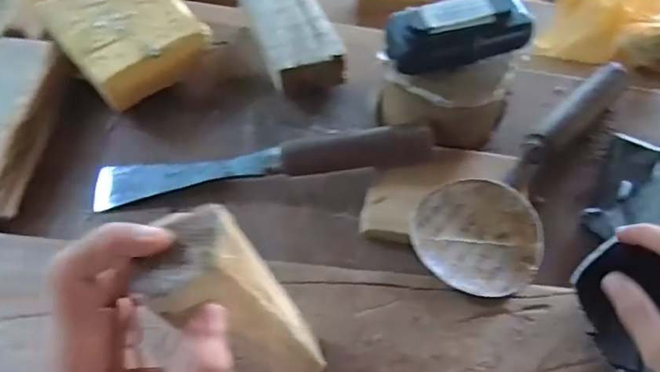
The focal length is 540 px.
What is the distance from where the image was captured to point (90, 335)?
0.210 meters

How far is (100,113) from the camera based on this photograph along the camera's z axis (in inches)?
19.71

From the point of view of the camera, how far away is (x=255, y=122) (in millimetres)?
475

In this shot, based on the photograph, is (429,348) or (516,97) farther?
(516,97)

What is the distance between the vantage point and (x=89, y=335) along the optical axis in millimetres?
210

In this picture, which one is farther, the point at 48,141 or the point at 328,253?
the point at 48,141

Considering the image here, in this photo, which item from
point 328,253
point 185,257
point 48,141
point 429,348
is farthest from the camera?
point 48,141

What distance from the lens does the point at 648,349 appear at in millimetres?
277

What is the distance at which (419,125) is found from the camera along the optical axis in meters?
0.411

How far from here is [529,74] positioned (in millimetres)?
491

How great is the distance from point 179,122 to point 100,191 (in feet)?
0.288

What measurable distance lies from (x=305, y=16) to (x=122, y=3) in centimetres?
16.0

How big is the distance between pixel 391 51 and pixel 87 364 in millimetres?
290

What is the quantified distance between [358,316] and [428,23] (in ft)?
0.690

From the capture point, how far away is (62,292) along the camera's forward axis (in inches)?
7.99

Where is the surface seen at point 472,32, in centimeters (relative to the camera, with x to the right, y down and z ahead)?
(10.3, -11.0, 38.2)

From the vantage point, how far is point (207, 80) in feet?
1.628

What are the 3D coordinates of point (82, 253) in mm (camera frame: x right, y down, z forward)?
(-89, 25, 202)

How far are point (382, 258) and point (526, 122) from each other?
17.6 centimetres

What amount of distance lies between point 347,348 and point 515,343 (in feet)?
0.361

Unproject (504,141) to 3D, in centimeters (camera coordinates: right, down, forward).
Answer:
(14.8, -3.7, 44.3)

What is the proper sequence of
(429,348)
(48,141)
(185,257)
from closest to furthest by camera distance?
(185,257)
(429,348)
(48,141)

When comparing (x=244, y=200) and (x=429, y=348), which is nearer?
(x=429, y=348)
